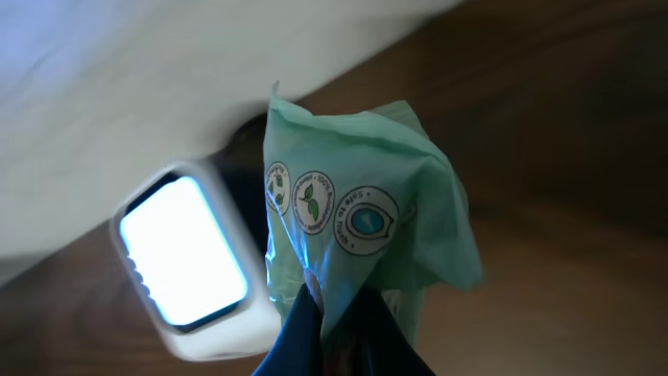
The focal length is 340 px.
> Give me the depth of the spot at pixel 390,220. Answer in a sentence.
The spot at pixel 390,220 is at a depth of 7.6 centimetres.
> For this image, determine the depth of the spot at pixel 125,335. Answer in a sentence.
The distance from the camera to the spot at pixel 125,335 comes out to 33.2 centimetres.
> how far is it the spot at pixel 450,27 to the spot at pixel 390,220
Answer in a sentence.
Going straight from the spot at pixel 450,27 to the spot at pixel 390,220 covers 18.0 centimetres.
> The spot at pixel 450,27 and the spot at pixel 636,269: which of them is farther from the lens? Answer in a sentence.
From the camera's viewpoint, the farther of the spot at pixel 450,27 and the spot at pixel 636,269 is the spot at pixel 450,27.
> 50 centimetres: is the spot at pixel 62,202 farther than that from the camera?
No
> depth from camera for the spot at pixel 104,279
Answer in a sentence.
Looking through the camera, the spot at pixel 104,279 is about 37.1 centimetres away.
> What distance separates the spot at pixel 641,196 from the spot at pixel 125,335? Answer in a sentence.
The spot at pixel 641,196 and the spot at pixel 125,335 sit about 41.2 centimetres from each other.
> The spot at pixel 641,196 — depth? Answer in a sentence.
From the lens, the spot at pixel 641,196 is about 14.8 centimetres away.
